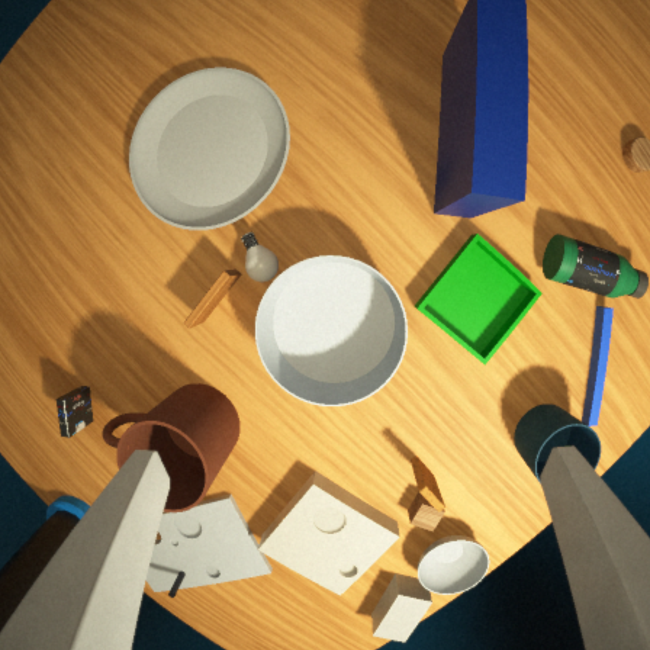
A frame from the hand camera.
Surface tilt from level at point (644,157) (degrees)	1°
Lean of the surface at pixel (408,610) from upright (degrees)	90°
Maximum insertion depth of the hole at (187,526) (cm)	0.5cm
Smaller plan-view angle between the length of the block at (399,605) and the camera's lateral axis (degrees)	69°
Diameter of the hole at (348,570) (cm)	2.2cm
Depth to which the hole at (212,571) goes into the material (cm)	0.5cm
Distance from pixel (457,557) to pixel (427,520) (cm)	9.3cm
